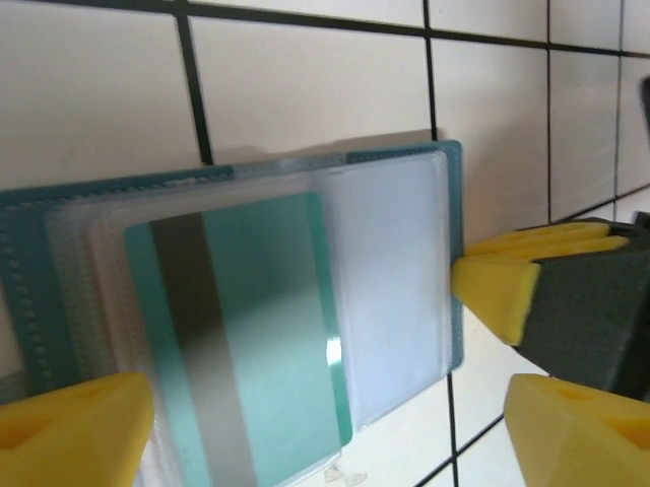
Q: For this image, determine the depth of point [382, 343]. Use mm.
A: 150 mm, roughly.
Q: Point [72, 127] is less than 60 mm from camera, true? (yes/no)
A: No
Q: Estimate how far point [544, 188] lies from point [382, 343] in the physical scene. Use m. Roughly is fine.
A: About 0.15 m apart.
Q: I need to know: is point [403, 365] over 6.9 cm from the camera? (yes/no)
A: Yes
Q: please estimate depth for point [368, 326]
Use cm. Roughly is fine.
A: The camera is 14 cm from point [368, 326].
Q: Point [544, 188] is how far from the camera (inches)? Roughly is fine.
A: It's 9 in away.
